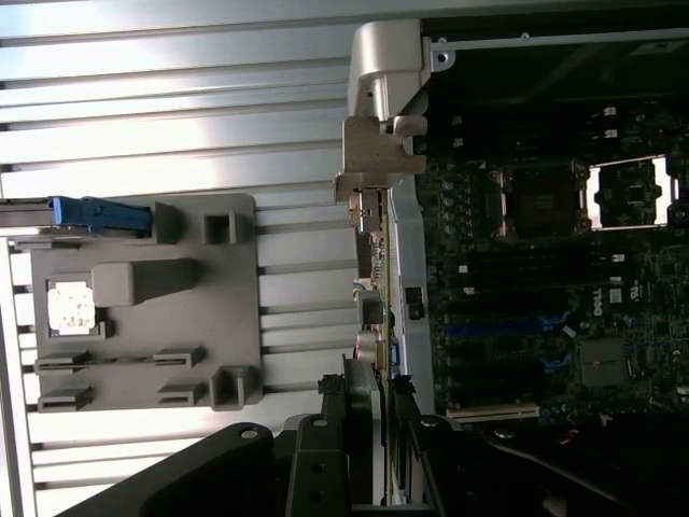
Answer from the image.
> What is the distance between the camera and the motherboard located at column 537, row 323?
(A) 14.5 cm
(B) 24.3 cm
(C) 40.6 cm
(C) 40.6 cm
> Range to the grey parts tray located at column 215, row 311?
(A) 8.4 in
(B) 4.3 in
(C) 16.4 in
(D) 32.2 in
(C) 16.4 in
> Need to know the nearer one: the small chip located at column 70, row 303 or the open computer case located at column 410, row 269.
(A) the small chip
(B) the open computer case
(B) the open computer case
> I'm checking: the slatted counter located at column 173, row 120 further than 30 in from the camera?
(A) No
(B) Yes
(A) No
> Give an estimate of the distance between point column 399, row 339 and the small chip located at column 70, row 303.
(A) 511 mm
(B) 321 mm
(B) 321 mm
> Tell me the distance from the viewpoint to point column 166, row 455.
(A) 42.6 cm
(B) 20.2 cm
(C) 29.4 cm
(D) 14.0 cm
(A) 42.6 cm
